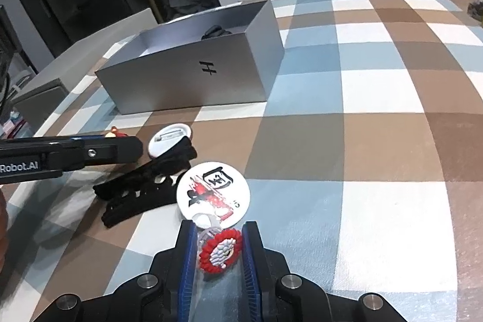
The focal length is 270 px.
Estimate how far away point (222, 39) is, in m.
0.19
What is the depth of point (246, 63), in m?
0.20
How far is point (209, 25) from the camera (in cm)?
28.1
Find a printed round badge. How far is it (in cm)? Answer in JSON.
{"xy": [213, 188], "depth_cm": 15.6}
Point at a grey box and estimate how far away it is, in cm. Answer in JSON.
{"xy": [167, 67], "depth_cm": 22.9}
